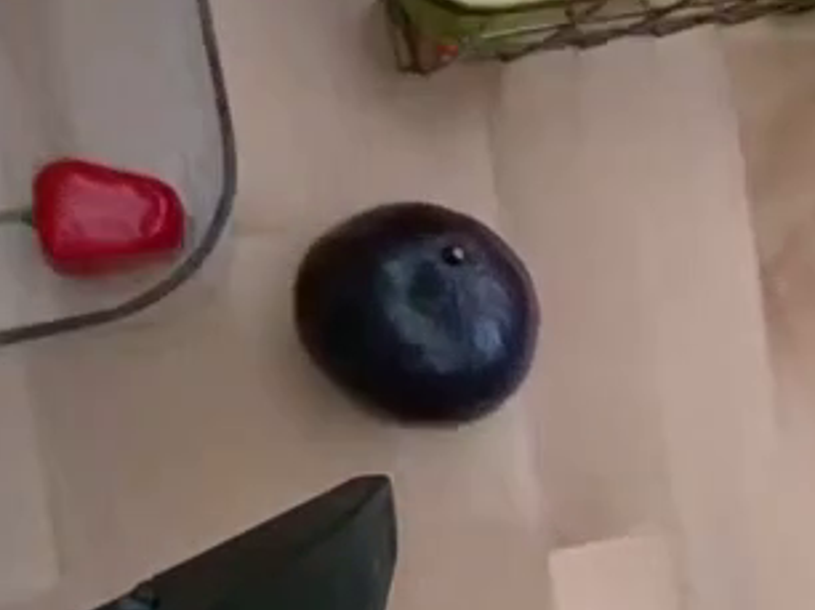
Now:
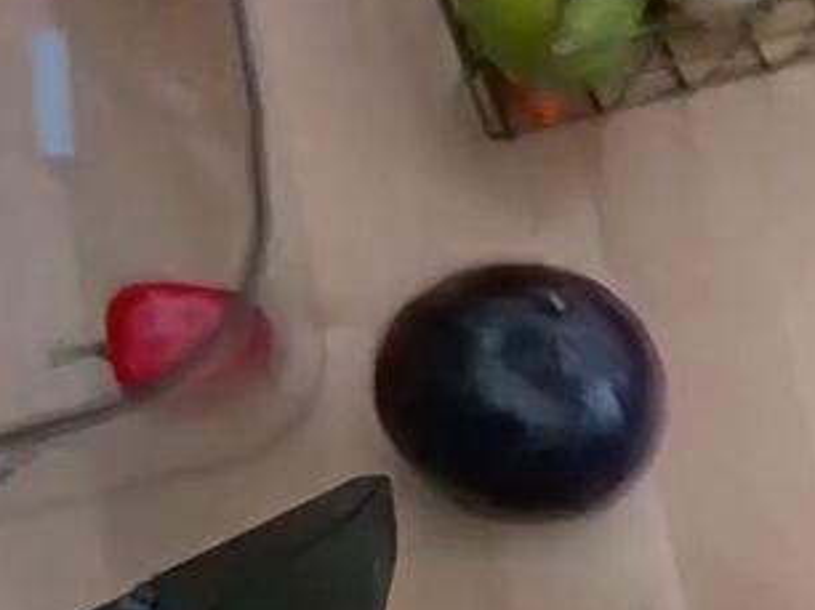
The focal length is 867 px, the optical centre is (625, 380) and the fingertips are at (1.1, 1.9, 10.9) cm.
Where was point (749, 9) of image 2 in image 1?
out of view
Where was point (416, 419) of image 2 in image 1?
[332, 339]
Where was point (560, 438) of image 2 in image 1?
[454, 368]
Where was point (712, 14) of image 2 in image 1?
out of view
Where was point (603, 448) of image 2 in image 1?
[486, 377]
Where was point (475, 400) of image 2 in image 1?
[385, 330]
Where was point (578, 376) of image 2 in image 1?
[472, 319]
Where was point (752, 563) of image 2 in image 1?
[595, 462]
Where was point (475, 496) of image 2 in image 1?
[380, 409]
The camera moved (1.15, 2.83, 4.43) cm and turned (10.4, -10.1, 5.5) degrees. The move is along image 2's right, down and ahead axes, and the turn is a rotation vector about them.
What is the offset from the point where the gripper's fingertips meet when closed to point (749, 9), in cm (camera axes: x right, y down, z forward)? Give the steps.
Match in image 1: out of view, so can't triangulate
Depth by eye ≈ 26.5 cm
Right of the camera = (x - centre x) * depth / focal length = (749 - 625) * 26.5 / 867 = 3.8 cm
Down from the camera = (y - centre y) * depth / focal length = (9 - 380) * 26.5 / 867 = -11.3 cm
Offset = (right, down, depth) - fingertips = (3.8, -11.3, 26.5) - (1.1, 1.9, 10.9) = (2.7, -13.2, 15.6) cm
Between the fingers? no
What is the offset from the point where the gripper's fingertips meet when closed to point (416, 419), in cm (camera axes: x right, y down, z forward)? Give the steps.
Match in image 1: (332, 339)
Lens distortion: small
With the camera's turn undone = (332, 339) rotated by (-10.4, 10.1, -5.5) degrees = (497, 516)
Disparity in y = 516 - 419 = 97 px
Pixels from centre = 516 - 380 = 136 px
Depth = (focal length * move down - pixels from centre * move ahead) / disparity = (867 * 2.83 - 136 * 4.43) / 97 = (2453.61 - 602.48) / 97 = 1851.13 / 97 = 19.1 cm
Right of the camera = (x - centre x) * depth / focal length = (416 - 625) * 19.1 / 867 = -4.6 cm
Down from the camera = (y - centre y) * depth / focal length = (419 - 380) * 19.1 / 867 = 0.9 cm
Offset = (right, down, depth) - fingertips = (-4.6, 0.9, 19.1) - (1.1, 1.9, 10.9) = (-5.7, -1.0, 8.2) cm
Between the fingers? no
